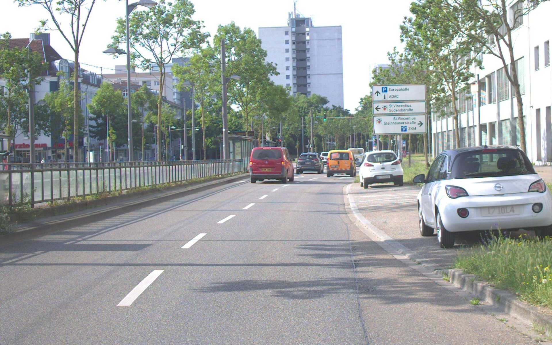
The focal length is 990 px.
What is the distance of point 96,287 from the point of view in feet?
36.3

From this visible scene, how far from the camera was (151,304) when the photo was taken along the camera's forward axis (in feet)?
32.5

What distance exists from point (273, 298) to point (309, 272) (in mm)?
2244

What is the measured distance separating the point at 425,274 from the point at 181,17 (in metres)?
26.9

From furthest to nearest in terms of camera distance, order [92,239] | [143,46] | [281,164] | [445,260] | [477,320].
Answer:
[281,164]
[143,46]
[92,239]
[445,260]
[477,320]

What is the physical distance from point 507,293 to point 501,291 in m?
0.20

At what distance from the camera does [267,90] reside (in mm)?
75333

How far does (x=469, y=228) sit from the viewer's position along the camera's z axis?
1423 centimetres

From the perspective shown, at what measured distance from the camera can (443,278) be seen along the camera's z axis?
38.0 ft

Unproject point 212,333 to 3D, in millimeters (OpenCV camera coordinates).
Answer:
(-518, 1378, 8325)

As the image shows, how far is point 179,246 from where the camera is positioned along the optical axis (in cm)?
1589

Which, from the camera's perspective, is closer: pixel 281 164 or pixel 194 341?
pixel 194 341

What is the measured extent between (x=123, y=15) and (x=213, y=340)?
101ft

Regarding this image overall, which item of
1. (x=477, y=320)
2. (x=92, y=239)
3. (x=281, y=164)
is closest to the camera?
(x=477, y=320)

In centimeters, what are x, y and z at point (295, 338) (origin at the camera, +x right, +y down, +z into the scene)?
(17, 137, 804)

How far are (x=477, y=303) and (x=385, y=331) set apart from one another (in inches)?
68.2

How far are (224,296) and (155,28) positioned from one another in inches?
1096

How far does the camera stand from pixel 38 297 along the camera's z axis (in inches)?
408

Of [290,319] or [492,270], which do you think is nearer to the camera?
[290,319]

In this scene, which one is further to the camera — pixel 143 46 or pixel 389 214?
pixel 143 46

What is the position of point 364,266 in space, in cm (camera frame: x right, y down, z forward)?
(120, 128, 1309)

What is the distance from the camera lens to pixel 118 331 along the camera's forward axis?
8479 mm

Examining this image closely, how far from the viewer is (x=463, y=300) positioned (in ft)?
32.1
